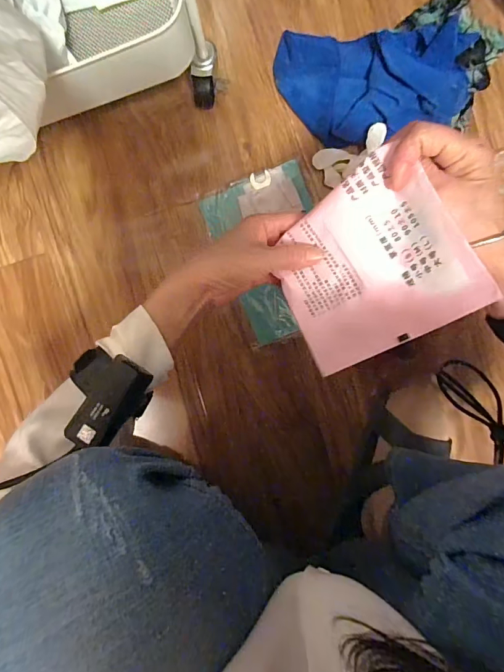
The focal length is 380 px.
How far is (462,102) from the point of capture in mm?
445

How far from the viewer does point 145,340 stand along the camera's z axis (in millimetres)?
321

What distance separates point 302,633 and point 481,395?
15.77 inches

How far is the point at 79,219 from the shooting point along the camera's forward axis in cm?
49.6

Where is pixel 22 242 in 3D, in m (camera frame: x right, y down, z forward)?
(-0.326, -0.135, 0.498)

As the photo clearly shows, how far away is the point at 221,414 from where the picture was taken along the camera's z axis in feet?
1.78

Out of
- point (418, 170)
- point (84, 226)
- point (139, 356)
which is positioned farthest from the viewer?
point (84, 226)

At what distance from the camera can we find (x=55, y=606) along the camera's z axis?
140 mm

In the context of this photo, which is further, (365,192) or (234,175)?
(234,175)

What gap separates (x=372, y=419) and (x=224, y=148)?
407 mm

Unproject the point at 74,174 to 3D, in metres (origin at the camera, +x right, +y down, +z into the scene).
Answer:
(-0.247, -0.226, 0.483)

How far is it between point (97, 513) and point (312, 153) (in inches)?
18.53

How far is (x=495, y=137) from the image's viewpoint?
484mm

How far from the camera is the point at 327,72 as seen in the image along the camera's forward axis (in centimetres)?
44.6

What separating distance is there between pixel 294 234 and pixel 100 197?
0.31 m

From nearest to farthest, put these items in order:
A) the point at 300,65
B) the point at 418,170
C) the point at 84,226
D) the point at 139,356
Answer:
the point at 418,170
the point at 139,356
the point at 300,65
the point at 84,226

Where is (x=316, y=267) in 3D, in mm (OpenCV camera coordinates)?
(55, -64, 339)

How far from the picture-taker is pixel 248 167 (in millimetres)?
484

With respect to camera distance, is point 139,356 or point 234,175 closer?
point 139,356

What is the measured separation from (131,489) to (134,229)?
0.41 m

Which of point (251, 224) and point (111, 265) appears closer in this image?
point (251, 224)

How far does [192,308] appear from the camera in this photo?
1.096 ft

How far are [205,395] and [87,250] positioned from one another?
26.2cm
